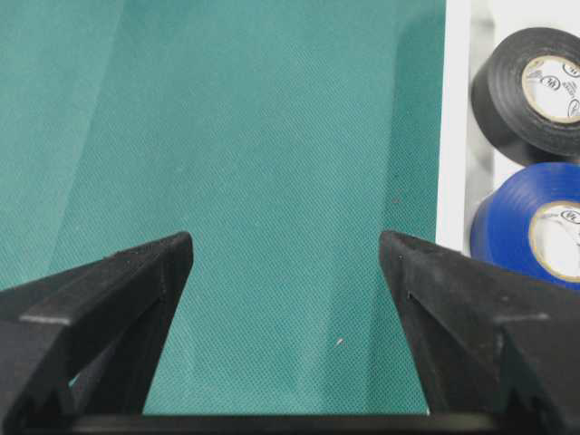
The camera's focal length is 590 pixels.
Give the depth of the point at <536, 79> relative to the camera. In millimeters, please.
Close to 300 mm.
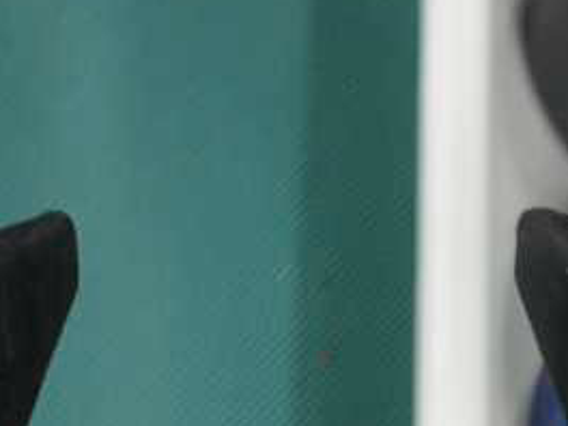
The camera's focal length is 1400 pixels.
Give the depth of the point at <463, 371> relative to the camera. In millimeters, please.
Close to 199 mm.
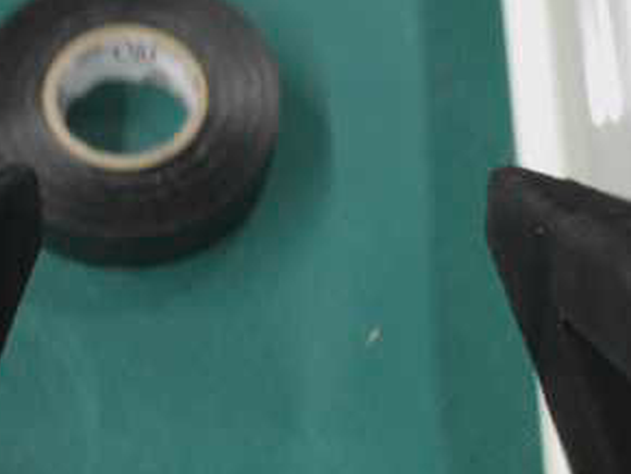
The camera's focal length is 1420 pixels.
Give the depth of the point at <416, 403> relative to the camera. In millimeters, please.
Close to 308 mm.
